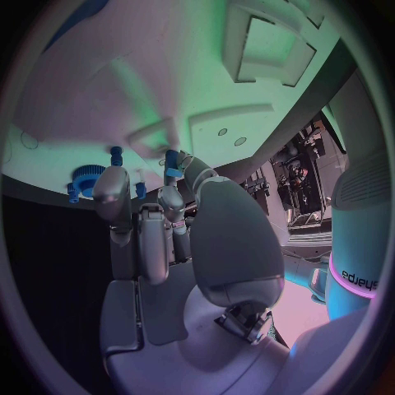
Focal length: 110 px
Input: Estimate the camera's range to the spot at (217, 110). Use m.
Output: about 0.103 metres
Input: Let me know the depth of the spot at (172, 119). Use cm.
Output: about 9.7 centimetres
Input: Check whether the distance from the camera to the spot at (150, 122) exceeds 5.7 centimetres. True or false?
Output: true
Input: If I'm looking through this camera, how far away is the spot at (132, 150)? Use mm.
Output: about 113 millimetres
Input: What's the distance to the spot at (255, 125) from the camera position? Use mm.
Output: about 128 millimetres
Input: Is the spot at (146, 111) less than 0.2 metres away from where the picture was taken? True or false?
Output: true
